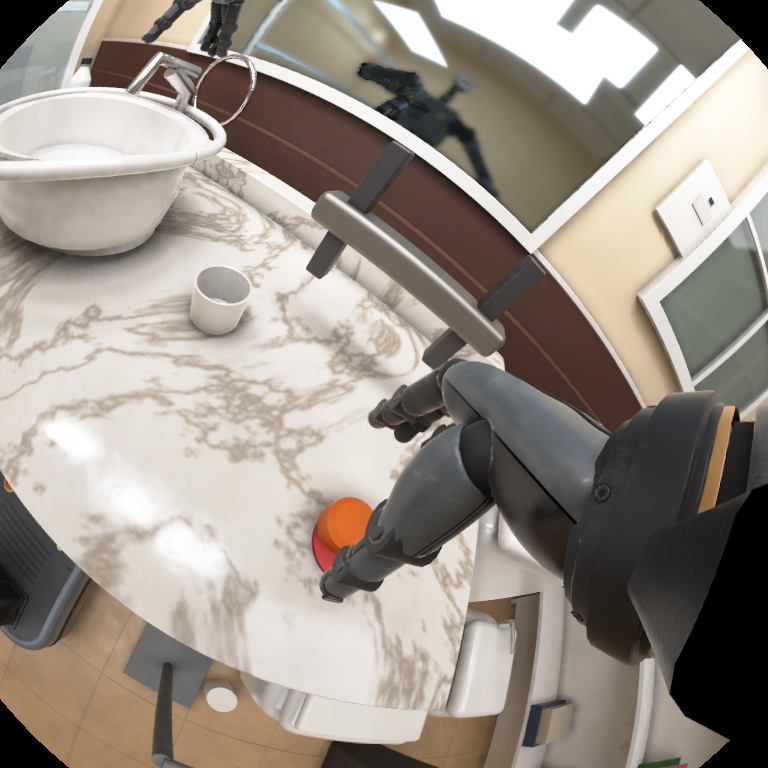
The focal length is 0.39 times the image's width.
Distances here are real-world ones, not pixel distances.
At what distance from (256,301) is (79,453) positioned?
296mm

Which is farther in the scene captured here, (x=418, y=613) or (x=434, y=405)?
(x=418, y=613)

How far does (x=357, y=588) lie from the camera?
11.1cm

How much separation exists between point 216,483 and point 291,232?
0.50 m

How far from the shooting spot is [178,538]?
181 millimetres

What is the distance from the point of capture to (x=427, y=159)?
1.748 ft

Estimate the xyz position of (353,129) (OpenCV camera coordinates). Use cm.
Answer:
(-7.3, -60.8, 53.1)

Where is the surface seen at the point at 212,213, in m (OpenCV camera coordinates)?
(-0.315, -0.313, 0.425)

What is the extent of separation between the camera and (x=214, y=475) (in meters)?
0.23

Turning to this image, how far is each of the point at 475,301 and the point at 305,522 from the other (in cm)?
29.3

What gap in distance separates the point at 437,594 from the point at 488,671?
94.4 centimetres

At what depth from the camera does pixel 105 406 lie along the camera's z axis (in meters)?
0.19

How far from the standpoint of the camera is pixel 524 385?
92 mm

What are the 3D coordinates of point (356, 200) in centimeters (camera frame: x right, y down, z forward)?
(-2.8, -18.8, 26.6)

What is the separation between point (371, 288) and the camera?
0.57 meters

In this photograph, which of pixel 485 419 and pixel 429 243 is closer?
pixel 485 419

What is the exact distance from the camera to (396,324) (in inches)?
22.29

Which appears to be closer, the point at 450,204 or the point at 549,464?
the point at 549,464

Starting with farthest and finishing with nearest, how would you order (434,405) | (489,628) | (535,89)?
(489,628), (535,89), (434,405)

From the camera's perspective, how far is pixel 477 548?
1.353 feet

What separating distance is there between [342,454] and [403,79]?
77.1cm

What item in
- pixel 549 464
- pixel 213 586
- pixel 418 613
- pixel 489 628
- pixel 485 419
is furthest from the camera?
pixel 489 628

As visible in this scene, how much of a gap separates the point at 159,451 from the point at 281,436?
0.13m
